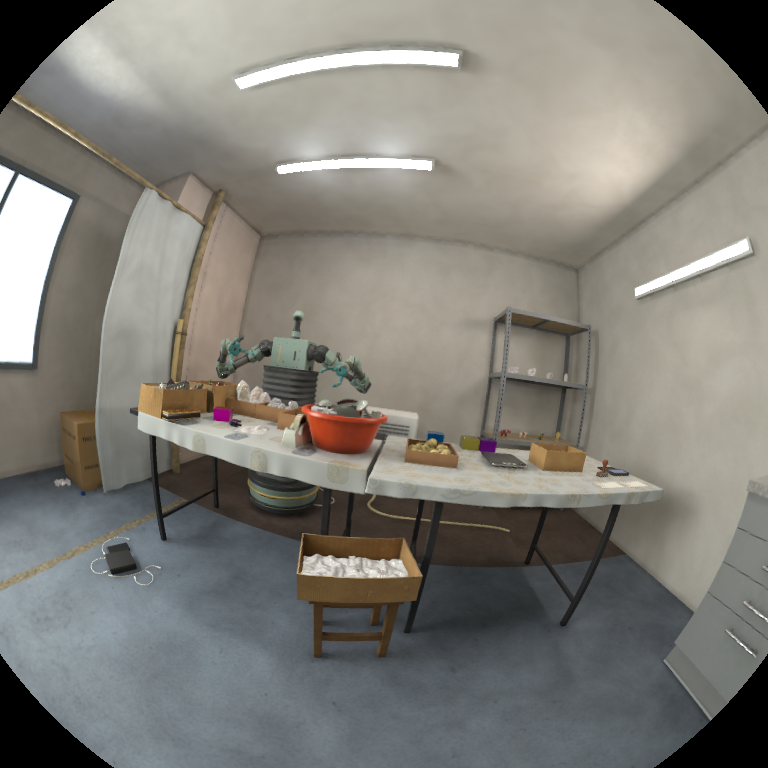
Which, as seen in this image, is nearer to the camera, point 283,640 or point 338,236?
point 283,640

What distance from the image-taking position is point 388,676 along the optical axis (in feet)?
2.026

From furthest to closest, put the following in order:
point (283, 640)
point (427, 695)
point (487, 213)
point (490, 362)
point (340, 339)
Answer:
point (340, 339), point (490, 362), point (487, 213), point (283, 640), point (427, 695)

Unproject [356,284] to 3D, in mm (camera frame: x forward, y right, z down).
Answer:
(2812, -286, -1035)

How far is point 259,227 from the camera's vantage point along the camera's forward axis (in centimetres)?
270.1

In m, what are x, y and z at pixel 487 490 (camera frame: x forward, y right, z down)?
(0.789, 0.318, 0.328)

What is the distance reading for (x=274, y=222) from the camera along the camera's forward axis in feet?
8.525

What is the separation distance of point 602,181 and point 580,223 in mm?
607

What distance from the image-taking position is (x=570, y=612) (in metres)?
0.782

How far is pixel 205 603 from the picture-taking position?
77.4 cm

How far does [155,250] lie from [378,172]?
179.1cm

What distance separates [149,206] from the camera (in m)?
1.235

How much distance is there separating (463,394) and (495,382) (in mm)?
353

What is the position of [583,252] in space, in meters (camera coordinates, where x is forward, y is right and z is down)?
(2.180, 2.048, -1.350)

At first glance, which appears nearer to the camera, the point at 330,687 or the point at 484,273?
the point at 330,687

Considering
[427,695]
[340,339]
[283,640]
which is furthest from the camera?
[340,339]

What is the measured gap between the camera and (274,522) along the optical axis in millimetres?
1637

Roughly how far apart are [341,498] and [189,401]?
150.8 cm

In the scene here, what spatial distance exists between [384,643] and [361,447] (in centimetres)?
77.1

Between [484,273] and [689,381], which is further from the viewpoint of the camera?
[484,273]

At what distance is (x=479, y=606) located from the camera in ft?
3.374

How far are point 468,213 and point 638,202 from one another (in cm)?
149.8

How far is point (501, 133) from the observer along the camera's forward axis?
1119mm
